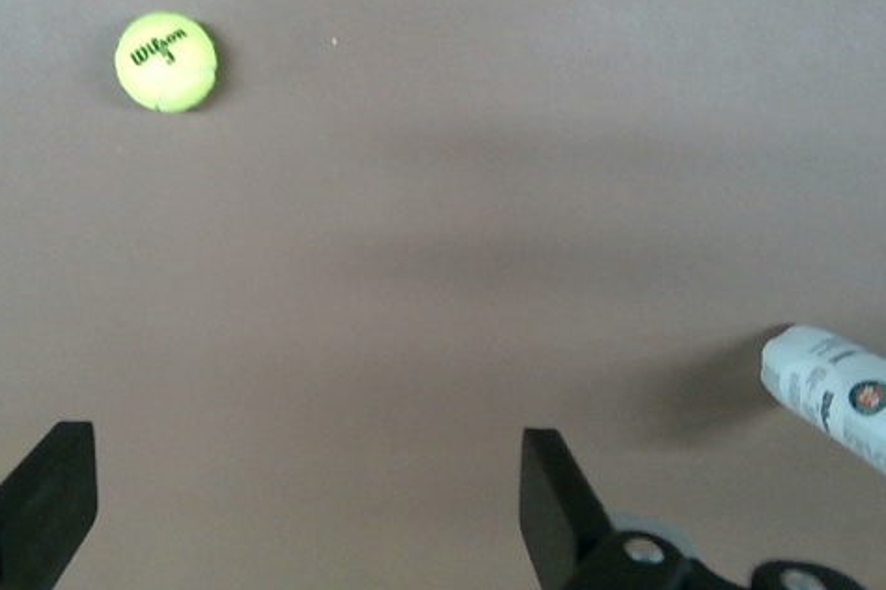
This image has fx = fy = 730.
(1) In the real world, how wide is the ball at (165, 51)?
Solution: About 66mm.
